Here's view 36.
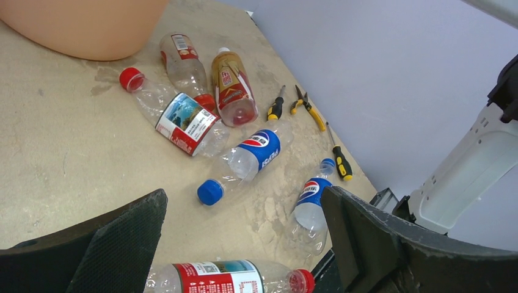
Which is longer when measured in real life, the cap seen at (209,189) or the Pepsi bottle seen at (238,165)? The Pepsi bottle
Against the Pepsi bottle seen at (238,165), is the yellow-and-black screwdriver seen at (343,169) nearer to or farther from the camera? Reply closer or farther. Farther
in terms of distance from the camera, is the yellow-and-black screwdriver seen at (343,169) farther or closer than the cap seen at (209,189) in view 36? Farther
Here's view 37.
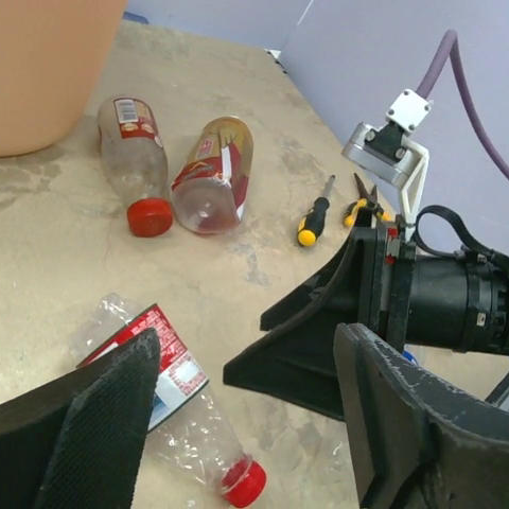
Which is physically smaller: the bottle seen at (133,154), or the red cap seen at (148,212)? The red cap
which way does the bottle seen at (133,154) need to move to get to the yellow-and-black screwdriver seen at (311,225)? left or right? Right
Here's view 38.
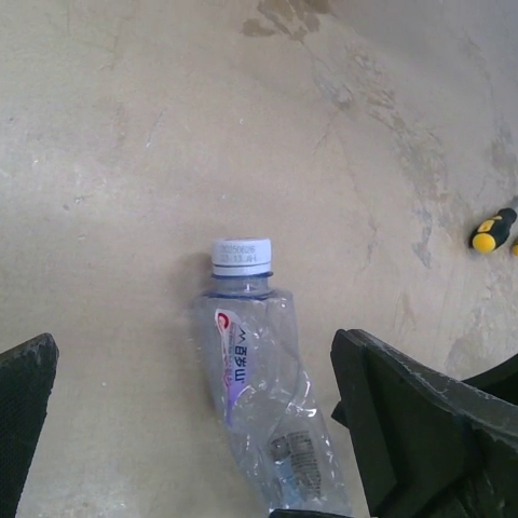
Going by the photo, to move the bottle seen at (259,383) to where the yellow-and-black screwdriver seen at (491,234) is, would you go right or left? Right
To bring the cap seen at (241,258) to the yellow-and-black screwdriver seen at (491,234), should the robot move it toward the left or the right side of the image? Right
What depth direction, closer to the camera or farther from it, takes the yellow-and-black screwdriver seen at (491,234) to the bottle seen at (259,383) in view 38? Closer
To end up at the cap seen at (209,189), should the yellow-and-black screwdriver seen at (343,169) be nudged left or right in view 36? Left
